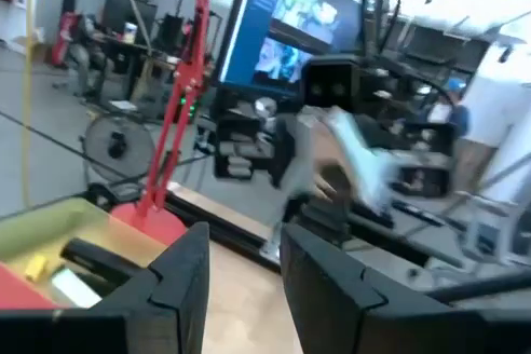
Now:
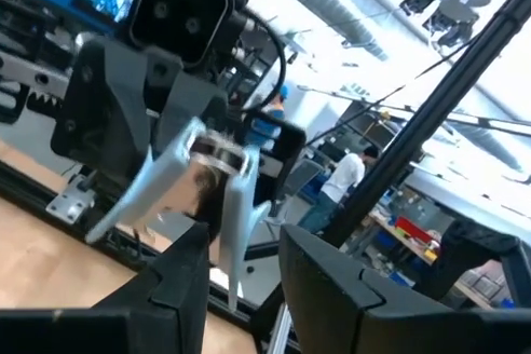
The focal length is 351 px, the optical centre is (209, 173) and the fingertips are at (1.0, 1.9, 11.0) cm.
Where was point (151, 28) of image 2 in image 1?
[314, 99]
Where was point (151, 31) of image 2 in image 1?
[315, 101]
